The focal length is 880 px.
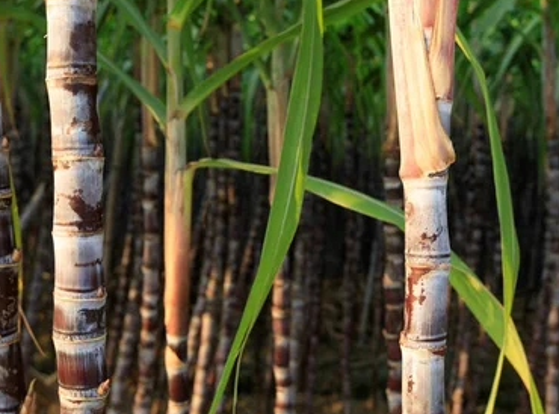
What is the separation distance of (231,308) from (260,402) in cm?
77

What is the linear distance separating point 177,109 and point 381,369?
2.12m

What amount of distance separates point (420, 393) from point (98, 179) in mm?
263

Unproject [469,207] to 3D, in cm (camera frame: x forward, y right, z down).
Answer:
(256, 55, 0)

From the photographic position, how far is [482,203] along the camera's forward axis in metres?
2.52

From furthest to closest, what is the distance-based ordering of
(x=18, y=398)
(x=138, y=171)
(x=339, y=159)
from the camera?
1. (x=339, y=159)
2. (x=138, y=171)
3. (x=18, y=398)

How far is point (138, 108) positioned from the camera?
1.94 metres

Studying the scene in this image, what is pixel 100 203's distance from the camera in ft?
2.03

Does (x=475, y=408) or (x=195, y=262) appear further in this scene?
(x=195, y=262)

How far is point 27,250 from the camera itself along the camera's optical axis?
2545 mm

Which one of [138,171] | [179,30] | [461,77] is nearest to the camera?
[179,30]

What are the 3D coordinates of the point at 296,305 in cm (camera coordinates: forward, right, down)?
(203, 4, 23)

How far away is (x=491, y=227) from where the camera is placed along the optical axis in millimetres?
2947

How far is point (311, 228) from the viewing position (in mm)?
2297

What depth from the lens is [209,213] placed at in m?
2.22

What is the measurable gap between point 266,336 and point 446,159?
2.41 metres

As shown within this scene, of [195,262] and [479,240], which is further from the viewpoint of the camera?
[195,262]

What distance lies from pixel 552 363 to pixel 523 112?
165 centimetres

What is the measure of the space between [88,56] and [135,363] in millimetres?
2171

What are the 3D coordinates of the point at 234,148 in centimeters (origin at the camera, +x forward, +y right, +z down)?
(200, -10, -13)

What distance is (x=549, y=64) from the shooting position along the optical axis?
163 centimetres

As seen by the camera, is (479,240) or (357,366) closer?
(479,240)

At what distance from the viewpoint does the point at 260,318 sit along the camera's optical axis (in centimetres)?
300
